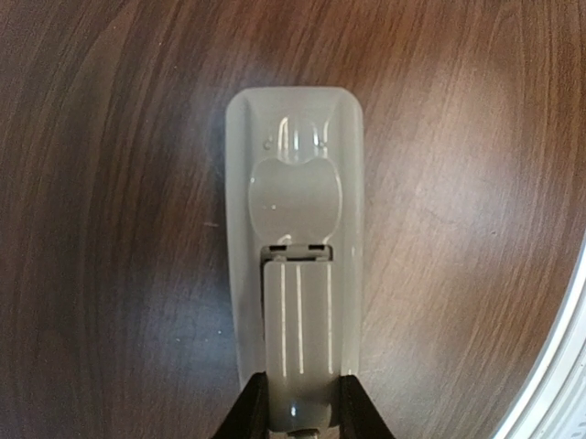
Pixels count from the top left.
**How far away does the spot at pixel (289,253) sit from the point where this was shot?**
About 10.0 cm

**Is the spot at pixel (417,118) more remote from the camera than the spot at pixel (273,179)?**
Yes

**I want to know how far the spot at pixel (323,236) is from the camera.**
About 10.0 cm

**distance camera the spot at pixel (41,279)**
About 12.1 cm

